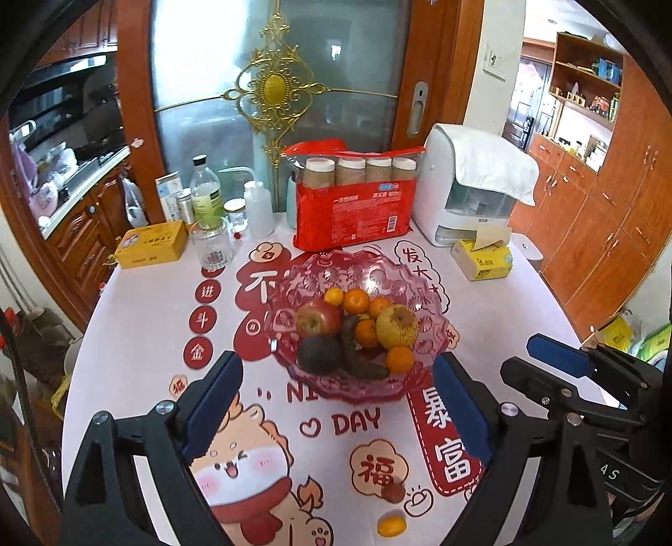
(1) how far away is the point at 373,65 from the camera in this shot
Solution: Maybe 433 mm.
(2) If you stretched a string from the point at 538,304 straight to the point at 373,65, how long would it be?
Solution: roughly 703 mm
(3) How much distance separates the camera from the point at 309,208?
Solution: 474 mm.
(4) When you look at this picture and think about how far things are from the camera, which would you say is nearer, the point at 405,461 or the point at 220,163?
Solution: That's the point at 405,461.
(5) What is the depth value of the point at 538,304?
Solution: 502 mm or so.
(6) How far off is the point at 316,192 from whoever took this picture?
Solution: It's about 452 mm away.
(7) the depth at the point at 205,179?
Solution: The camera is 488 mm from the point at 205,179.
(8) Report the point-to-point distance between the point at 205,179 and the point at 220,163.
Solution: About 103 mm, straight-line.
